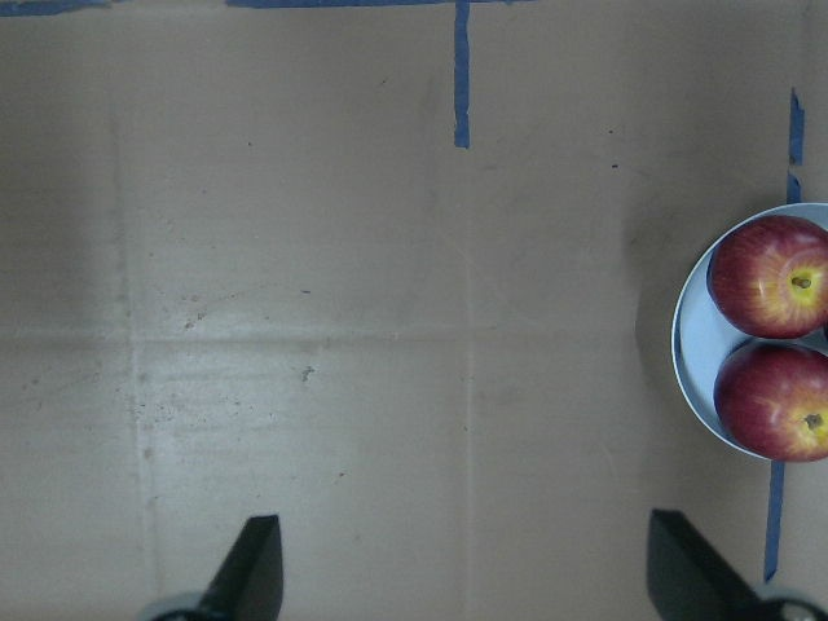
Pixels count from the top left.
Prompt: Move the jaws to point at the apple located at (769, 264): how far each way?
Response: Move 20.1 cm right and 6.3 cm up.

Prompt: quick check: the plate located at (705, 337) left or right of the tool tip
Response: Right, as far as I can tell.

Prompt: How far must I push the gripper forward so the fingertips line up with the apple located at (769, 264)?
Response: 21.2 cm ahead.

Prompt: What forward advance puts the fingertips level with the plate?
Response: The plate: 27.3 cm.

